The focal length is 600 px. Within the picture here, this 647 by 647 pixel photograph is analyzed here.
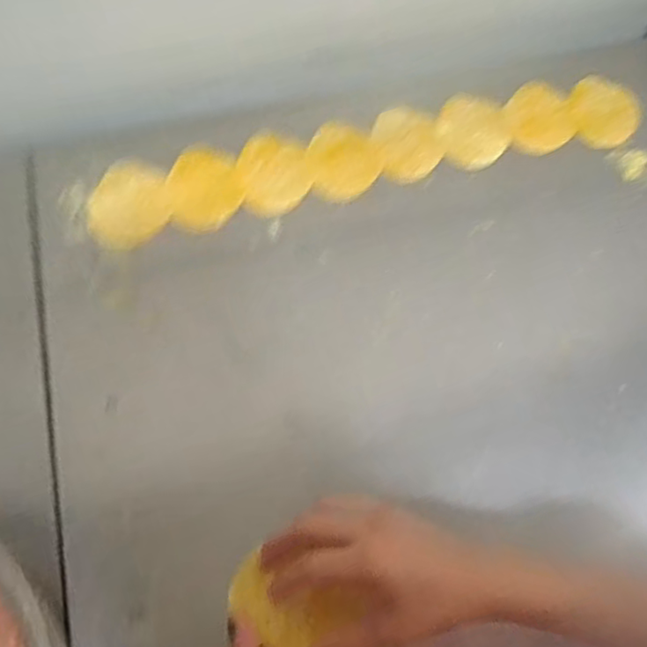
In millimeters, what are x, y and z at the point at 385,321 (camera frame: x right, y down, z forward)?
(63, -1, 568)

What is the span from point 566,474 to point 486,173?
311 mm

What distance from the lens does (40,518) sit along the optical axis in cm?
53.2

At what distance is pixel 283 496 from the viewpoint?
1.746ft

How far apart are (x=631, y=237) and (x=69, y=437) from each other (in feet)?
1.830

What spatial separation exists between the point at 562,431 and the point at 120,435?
0.394 metres

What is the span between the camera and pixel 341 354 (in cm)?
56.4

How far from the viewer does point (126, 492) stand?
1.754 ft

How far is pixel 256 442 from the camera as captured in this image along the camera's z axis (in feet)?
1.809

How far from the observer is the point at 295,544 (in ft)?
1.219

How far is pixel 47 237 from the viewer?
0.619 meters

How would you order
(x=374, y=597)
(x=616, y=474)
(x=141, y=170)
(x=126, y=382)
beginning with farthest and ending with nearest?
(x=141, y=170)
(x=126, y=382)
(x=616, y=474)
(x=374, y=597)

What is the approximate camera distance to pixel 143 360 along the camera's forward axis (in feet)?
1.865

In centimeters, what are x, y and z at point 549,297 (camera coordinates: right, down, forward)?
(22.3, -2.5, 55.7)

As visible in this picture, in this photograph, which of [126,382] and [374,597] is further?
[126,382]

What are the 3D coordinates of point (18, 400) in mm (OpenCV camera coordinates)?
(-265, 70, 578)

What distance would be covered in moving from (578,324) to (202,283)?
362 millimetres

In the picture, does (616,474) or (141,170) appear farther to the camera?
(141,170)

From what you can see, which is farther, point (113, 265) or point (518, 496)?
point (113, 265)

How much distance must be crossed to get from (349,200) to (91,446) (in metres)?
0.327

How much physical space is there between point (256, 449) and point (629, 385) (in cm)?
35.0

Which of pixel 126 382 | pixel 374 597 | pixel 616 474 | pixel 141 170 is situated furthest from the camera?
pixel 141 170

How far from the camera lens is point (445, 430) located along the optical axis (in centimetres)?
53.1
